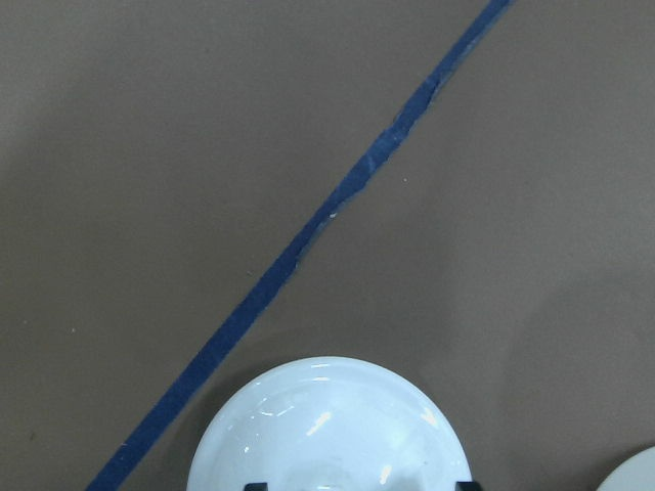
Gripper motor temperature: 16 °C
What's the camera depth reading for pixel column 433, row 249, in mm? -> 195
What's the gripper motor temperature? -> 16 °C
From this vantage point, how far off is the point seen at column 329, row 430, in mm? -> 186
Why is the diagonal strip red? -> The diagonal strip is dark blue, not red.
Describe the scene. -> A glossy white round object sits at the bottom of the view on a brownish-grey surface, with part of another white object in the lower right corner. A dark blue strip runs diagonally across the surface. Small dark tips, likely the gripper's, show at the bottom edge.
